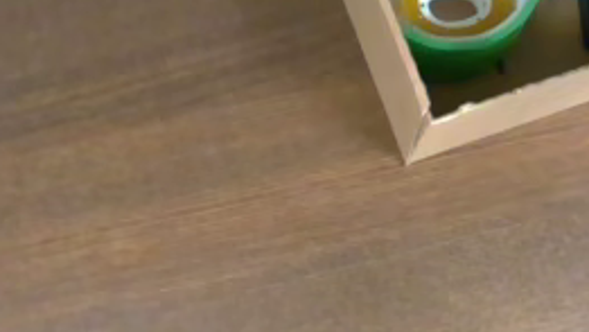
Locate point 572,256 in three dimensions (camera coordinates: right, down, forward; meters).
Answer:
(0.150, 0.049, 0.390)

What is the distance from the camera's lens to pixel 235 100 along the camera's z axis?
42.5 cm

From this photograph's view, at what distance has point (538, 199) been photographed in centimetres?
39.8

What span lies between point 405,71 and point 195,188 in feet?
0.49

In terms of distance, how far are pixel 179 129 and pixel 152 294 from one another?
95mm

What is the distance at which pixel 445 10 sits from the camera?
0.42 m

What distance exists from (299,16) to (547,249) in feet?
0.63

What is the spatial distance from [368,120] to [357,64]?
3.4cm

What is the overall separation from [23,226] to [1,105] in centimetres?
7.5

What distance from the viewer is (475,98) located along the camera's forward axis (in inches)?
16.29

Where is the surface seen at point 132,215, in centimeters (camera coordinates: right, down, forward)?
(-9.1, 2.8, 41.5)

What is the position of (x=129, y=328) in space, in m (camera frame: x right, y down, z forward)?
(-0.090, 0.089, 0.401)

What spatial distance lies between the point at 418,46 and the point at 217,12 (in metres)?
0.13

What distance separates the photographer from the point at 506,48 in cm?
40.2

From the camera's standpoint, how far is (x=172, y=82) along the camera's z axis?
0.43 meters

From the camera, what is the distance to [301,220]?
15.99 inches

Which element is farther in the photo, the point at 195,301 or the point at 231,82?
the point at 231,82

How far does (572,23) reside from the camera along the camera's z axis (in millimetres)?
418

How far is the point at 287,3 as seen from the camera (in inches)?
17.15
